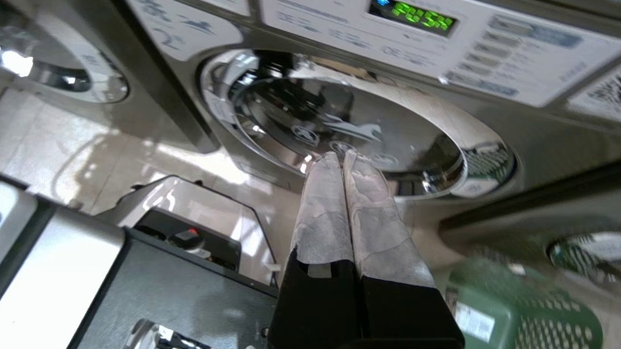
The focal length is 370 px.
The camera is separated from the point at (8, 21) by 66.2 centimetres.
From where the picture was taken, the point at (176, 131) is about 106.4 centimetres away.
Taking depth into account, the point at (176, 131) and the point at (8, 21) are 45.8 centimetres apart.
As the crow flies, the point at (513, 29) to the point at (29, 168) is 144.7 centimetres.
Out of the point at (41, 123) and the point at (513, 29), closest to the camera is the point at (513, 29).
Of the point at (611, 22) and the point at (29, 168), the one in front from the camera's view is the point at (611, 22).
distance from the point at (252, 173) to the point at (41, 123) is roughly 76.7 centimetres
